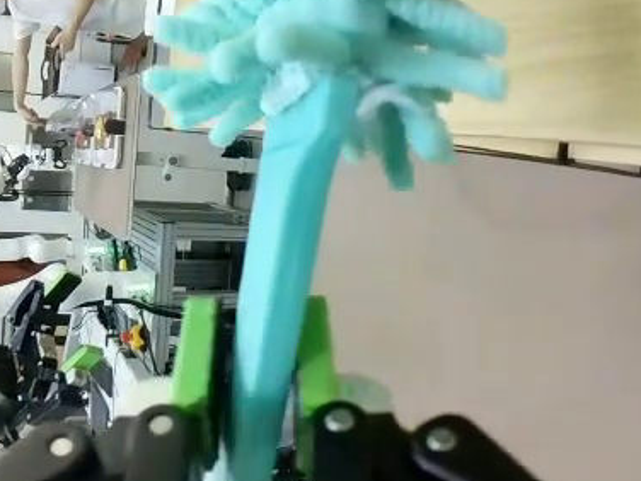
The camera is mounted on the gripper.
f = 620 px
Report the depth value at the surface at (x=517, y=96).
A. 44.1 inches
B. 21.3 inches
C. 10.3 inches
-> C.
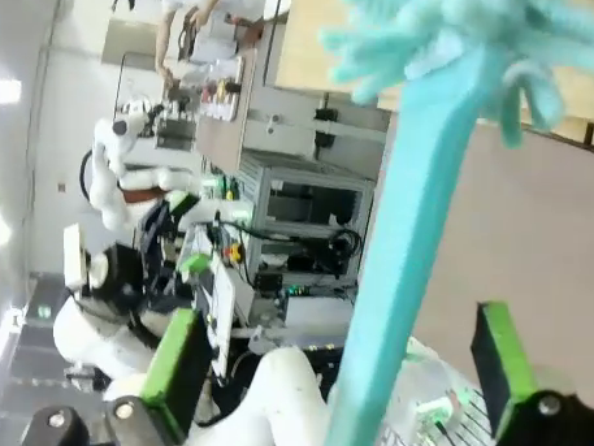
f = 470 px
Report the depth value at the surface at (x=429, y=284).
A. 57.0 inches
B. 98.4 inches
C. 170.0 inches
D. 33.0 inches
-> D.
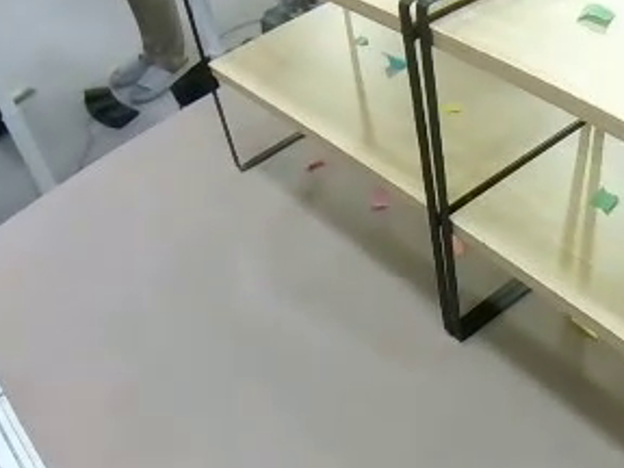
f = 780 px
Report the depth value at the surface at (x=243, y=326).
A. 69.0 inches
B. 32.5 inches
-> B.
